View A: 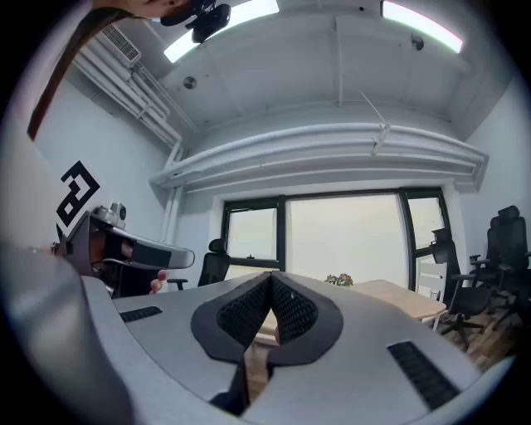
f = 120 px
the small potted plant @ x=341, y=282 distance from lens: 0.8m.
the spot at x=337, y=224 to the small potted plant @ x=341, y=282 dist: 0.8m.
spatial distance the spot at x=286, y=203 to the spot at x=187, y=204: 1.6m.
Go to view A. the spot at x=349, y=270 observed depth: 1.3m.
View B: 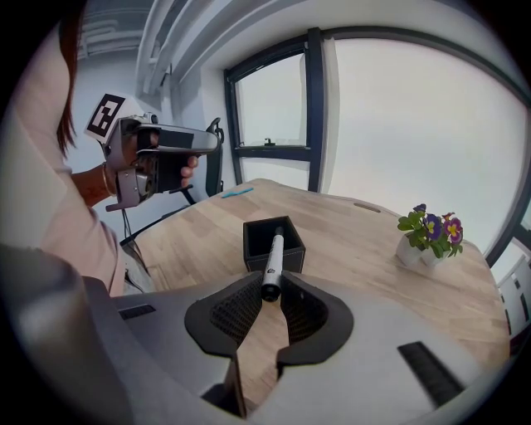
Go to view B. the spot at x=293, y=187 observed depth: 0.7m.
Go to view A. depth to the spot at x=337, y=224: 1.5m.
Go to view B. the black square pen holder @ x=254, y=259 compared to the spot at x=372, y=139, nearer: The black square pen holder @ x=254, y=259.
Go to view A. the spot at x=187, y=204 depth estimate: 1.8m.
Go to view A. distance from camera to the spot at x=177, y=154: 1.9m.
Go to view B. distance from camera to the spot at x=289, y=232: 0.2m.
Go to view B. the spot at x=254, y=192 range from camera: 0.6m.
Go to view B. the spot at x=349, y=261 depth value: 0.3m.
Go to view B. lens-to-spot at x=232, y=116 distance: 1.0m.
